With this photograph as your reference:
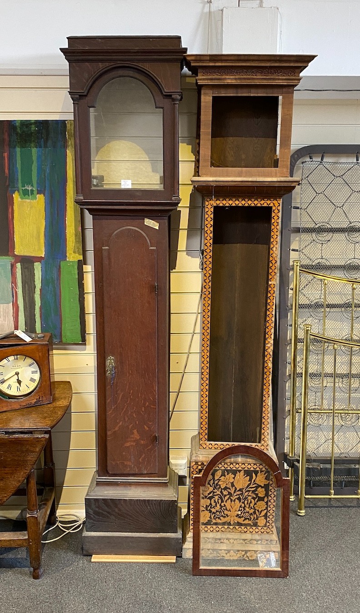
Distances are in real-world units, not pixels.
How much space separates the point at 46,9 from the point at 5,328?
144cm

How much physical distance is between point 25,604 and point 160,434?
848 mm

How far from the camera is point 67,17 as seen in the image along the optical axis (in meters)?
1.99

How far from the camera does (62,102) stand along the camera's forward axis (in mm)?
2100

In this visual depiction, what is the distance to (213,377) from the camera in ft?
7.29

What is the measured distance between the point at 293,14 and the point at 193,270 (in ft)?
3.92

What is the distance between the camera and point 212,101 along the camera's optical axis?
1850 millimetres

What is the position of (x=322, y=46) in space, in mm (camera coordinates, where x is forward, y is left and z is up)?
(2021, -625, 1141)

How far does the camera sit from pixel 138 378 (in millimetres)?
2051

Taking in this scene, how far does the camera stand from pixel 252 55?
1.74 metres

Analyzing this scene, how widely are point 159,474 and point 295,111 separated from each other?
1863 mm

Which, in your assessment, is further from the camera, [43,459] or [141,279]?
[43,459]

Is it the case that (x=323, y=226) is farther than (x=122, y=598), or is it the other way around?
(x=323, y=226)

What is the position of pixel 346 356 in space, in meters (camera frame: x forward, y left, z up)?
(2.51, -0.90, -0.27)

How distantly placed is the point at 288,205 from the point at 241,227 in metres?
0.36

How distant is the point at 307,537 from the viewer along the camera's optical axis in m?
2.22

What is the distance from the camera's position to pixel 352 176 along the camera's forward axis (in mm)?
2352

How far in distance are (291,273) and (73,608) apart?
182 centimetres

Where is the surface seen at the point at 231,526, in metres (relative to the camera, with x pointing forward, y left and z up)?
(2.10, -0.23, -1.00)

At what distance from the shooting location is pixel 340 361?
8.25ft

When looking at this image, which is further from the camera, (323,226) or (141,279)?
(323,226)
